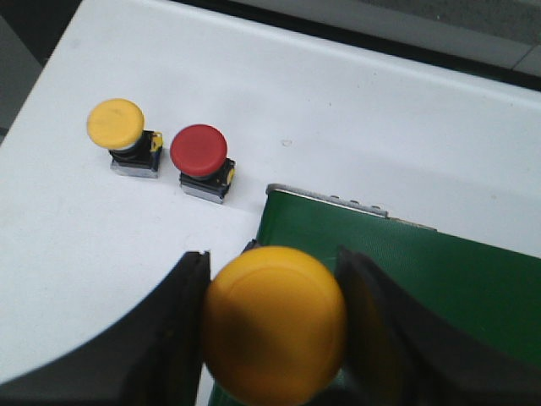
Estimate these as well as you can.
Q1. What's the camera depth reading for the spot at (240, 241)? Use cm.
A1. 33

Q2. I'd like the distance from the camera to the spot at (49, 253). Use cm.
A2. 32

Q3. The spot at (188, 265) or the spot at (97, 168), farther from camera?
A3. spot at (97, 168)

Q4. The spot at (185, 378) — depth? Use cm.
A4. 9

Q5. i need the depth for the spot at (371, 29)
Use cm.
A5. 38

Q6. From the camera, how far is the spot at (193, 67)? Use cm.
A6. 38

